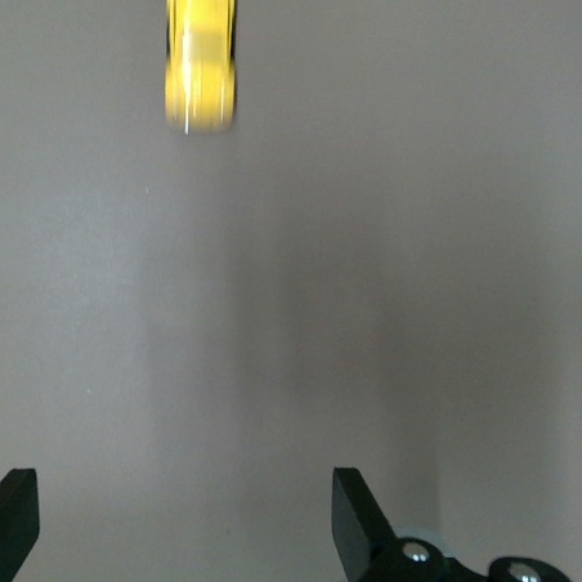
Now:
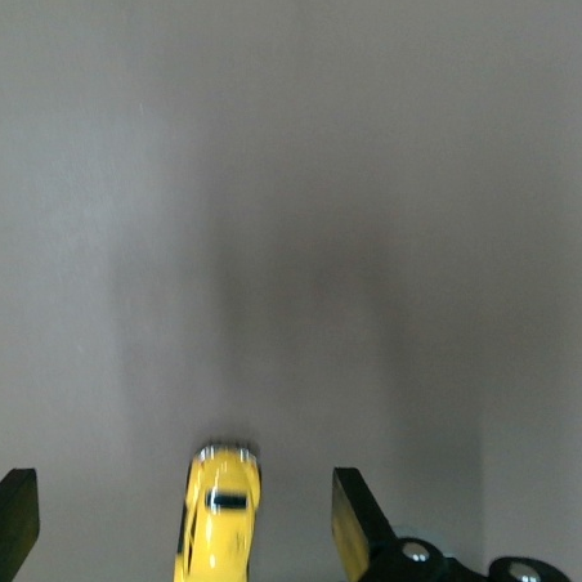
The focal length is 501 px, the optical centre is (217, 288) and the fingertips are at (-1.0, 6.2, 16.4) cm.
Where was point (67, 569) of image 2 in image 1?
[86, 580]
